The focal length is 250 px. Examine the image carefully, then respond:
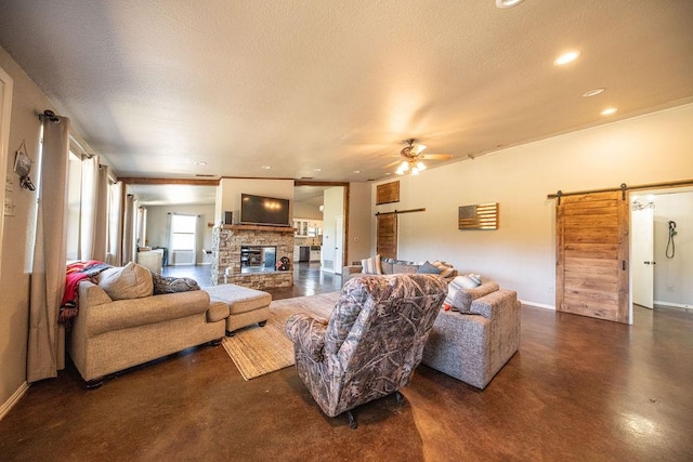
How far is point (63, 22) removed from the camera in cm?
168

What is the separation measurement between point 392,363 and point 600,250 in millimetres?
4407

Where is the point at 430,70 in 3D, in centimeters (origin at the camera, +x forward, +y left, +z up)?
(233, -77, 147)

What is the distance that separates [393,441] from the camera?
1.52 meters

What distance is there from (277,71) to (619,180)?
505 centimetres

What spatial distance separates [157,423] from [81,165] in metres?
3.95

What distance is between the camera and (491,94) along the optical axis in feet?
9.07

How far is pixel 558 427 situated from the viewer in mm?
1652

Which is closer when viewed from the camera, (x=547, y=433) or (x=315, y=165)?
(x=547, y=433)

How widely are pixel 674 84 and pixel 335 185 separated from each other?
20.1ft

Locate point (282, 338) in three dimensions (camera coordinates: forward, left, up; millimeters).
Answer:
(3008, 762, -1268)

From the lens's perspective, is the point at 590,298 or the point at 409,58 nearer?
the point at 409,58

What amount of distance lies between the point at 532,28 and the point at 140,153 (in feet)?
18.4

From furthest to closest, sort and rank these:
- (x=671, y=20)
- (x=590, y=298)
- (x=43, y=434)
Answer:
(x=590, y=298)
(x=671, y=20)
(x=43, y=434)

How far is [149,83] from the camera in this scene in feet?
7.99

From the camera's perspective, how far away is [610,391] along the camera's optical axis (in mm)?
2062

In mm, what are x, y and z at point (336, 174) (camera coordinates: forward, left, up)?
(6500, 263, 1440)

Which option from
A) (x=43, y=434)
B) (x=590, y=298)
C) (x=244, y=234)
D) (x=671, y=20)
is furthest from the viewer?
(x=244, y=234)

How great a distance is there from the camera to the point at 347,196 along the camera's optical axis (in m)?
7.62

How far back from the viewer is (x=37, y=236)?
6.82 feet

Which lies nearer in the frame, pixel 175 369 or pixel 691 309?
pixel 175 369

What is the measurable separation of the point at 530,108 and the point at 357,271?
396 cm

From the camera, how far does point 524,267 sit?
480 centimetres
